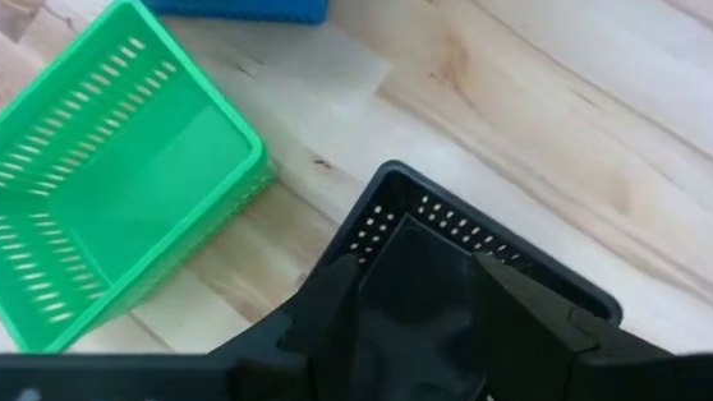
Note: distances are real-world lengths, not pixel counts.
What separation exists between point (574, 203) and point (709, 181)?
70 mm

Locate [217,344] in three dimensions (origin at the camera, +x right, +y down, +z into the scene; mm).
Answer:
(-86, 89, 258)

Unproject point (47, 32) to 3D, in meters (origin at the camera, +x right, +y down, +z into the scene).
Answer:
(-0.229, -0.125, 0.313)

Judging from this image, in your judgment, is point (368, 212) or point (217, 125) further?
point (217, 125)

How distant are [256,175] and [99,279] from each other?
0.134m

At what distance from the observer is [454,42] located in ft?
0.819

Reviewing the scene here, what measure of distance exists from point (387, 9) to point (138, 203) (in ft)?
0.672

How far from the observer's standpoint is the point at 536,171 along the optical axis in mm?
231

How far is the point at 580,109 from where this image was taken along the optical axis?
230 mm

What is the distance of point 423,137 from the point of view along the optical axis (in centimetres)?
24.7

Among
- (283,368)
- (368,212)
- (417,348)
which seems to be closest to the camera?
(283,368)

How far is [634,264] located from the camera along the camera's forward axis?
0.215m

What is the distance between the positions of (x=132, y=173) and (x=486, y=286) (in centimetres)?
25.9

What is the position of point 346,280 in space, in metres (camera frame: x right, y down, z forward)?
(-0.002, 0.017, 0.087)

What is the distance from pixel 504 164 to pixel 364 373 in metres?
0.143

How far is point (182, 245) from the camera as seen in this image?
0.728ft

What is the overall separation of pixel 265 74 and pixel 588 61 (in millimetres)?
198

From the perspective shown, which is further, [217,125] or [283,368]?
[217,125]

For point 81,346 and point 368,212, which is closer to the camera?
point 368,212

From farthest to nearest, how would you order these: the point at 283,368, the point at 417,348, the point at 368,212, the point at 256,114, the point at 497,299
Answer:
the point at 256,114, the point at 417,348, the point at 368,212, the point at 497,299, the point at 283,368

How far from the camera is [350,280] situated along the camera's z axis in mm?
88

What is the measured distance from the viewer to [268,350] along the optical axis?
0.058 metres

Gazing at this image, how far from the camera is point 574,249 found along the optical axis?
0.729 feet
